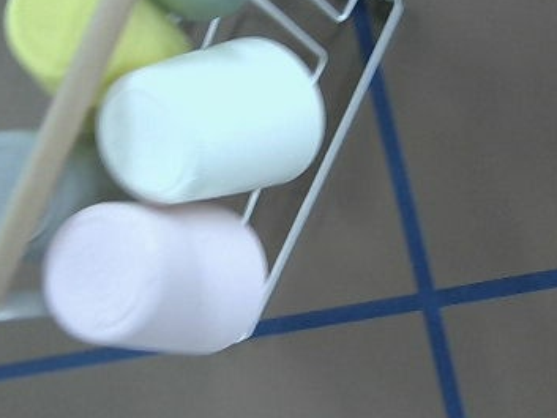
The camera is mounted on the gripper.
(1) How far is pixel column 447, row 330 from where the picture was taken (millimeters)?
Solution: I'd estimate 401 mm.
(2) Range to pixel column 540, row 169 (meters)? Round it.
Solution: Roughly 0.39 m.
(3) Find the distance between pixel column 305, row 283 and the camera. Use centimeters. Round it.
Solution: Estimated at 42 cm.
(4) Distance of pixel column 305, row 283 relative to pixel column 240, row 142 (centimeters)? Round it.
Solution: It comes to 19 cm.
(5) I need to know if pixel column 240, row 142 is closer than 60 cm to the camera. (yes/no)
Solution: yes
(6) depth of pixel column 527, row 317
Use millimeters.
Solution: Somewhere near 390 mm.
